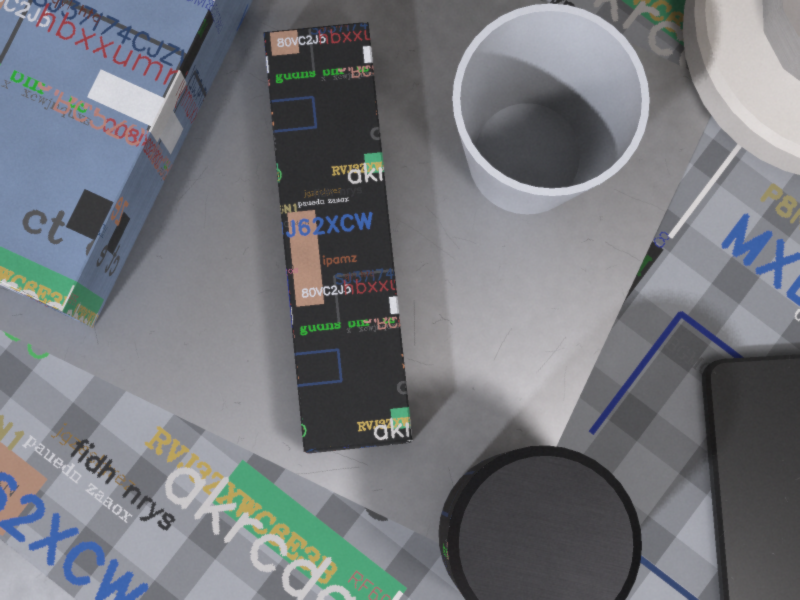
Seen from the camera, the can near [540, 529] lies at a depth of 22.5 in.
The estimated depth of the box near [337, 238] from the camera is 25.9 in.
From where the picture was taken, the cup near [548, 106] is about 27.5 in away.
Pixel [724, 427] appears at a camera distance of 26.6 in.
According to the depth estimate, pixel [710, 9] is 26.6 in from the camera.
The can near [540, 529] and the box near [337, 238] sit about 6.4 in from each other.
